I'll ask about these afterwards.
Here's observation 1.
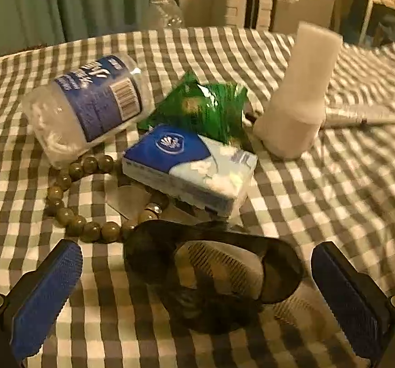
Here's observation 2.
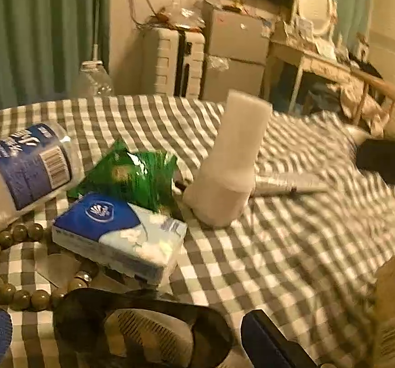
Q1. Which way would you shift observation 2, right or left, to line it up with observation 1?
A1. Right

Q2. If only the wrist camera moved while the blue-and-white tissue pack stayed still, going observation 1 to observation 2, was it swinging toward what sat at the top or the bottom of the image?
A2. The top

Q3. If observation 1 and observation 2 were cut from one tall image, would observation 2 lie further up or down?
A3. Up

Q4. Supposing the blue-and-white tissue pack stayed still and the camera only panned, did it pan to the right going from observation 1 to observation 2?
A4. Yes

